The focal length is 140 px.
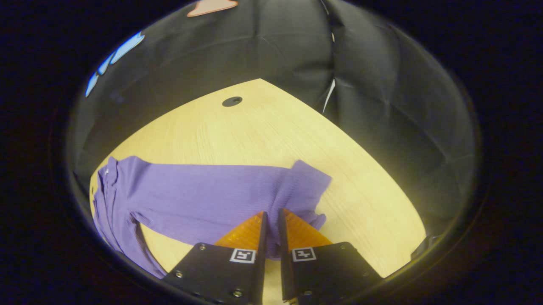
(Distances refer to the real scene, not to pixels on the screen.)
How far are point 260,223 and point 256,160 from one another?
0.327ft

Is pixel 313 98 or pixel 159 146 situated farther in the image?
pixel 313 98

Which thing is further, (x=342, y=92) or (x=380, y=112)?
(x=342, y=92)

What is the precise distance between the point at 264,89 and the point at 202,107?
0.188m

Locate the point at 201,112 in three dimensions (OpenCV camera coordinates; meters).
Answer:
(-0.183, -0.128, 0.303)

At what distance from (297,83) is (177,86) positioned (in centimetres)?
43.9

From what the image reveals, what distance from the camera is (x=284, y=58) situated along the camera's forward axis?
0.362m

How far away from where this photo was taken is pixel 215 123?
25.8 cm

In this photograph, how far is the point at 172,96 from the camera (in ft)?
1.094

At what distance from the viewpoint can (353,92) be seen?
0.362 m

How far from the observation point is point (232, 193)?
149 mm

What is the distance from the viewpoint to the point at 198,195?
147 mm

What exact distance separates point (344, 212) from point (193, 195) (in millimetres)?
185

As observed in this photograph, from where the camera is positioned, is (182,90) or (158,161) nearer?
(158,161)

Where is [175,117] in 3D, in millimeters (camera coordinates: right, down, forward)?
(-284, -127, 312)

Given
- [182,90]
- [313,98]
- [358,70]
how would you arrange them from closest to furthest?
[358,70]
[182,90]
[313,98]

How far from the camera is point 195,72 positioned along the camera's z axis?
314mm

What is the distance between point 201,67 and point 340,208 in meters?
0.536

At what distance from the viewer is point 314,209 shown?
13.2cm

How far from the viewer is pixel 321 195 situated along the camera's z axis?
5.57 inches

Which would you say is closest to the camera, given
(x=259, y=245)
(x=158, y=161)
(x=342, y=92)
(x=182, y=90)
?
(x=259, y=245)

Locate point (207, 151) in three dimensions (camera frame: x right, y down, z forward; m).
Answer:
(-0.106, -0.008, 0.205)

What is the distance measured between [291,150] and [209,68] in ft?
1.393
